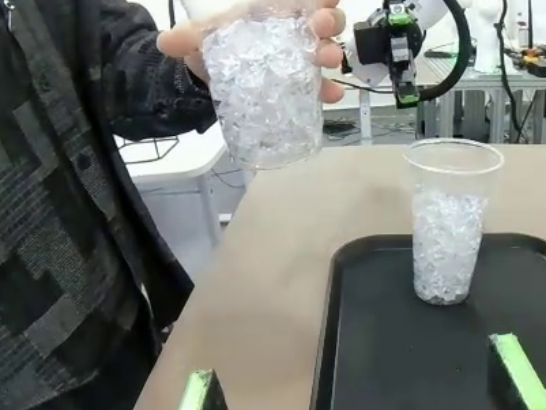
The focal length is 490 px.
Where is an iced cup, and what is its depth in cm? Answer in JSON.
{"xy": [443, 244], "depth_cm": 43.6}
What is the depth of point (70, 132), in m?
0.43
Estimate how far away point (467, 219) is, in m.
0.42
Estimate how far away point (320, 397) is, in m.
0.36
